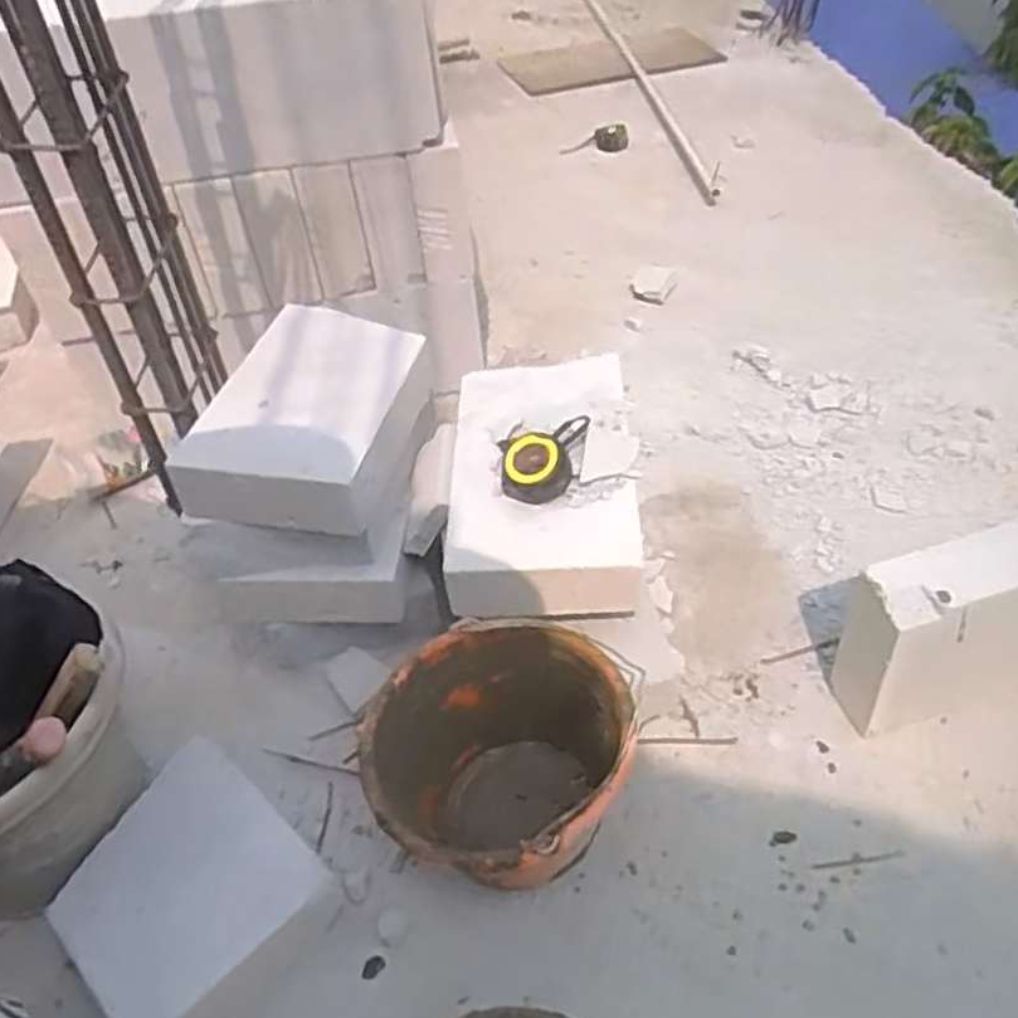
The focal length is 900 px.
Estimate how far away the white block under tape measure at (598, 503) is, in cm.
103.0
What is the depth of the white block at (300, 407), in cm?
102.4
